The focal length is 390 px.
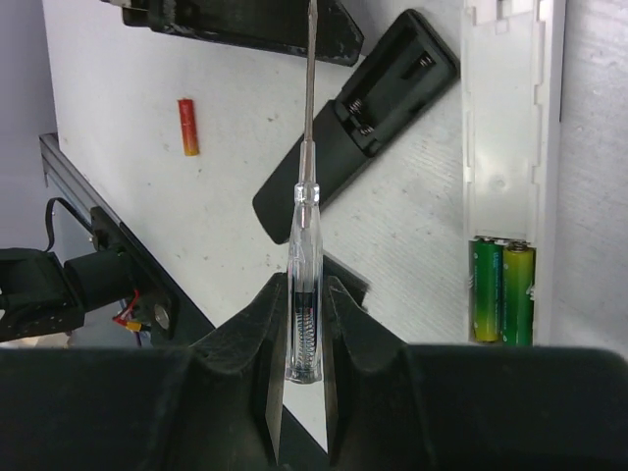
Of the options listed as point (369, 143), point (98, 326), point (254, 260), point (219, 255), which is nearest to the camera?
point (369, 143)

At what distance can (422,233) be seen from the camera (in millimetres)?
192

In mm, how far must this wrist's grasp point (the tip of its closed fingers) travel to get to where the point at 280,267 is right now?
128

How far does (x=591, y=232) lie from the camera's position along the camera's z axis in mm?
143

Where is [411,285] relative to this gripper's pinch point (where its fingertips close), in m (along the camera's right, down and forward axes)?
(0.056, 0.008, 0.055)

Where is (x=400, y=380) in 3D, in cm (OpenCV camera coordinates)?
(0.9, 1.4, 3.8)

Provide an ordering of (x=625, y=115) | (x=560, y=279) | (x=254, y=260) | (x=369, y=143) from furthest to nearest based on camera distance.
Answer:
(x=254, y=260) → (x=369, y=143) → (x=560, y=279) → (x=625, y=115)

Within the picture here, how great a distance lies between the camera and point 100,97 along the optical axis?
411 millimetres

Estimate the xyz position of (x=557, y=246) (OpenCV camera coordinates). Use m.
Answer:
(0.098, 0.005, 0.152)

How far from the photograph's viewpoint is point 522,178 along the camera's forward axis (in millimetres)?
133

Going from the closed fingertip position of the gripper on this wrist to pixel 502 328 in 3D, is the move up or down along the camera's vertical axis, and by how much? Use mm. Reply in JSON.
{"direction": "down", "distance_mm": 19}

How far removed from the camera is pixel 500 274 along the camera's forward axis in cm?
14.9

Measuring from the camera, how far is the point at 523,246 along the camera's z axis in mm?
142

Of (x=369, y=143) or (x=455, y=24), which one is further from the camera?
(x=369, y=143)

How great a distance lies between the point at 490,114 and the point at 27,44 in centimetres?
62.0

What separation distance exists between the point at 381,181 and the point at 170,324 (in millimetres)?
319

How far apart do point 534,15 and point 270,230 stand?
17.7 centimetres

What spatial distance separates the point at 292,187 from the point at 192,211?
0.474ft

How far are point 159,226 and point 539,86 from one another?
35.7cm

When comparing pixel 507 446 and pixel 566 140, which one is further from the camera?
pixel 566 140

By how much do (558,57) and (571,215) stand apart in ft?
0.189

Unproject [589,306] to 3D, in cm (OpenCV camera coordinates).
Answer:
(10.9, 2.8, 15.0)

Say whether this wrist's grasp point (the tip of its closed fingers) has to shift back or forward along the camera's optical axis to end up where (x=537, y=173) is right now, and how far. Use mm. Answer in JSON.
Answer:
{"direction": "back", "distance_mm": 19}

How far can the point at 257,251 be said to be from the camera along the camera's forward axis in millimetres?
290

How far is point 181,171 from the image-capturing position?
335 millimetres

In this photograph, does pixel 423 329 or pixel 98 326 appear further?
pixel 98 326

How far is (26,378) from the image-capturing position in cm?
3.2
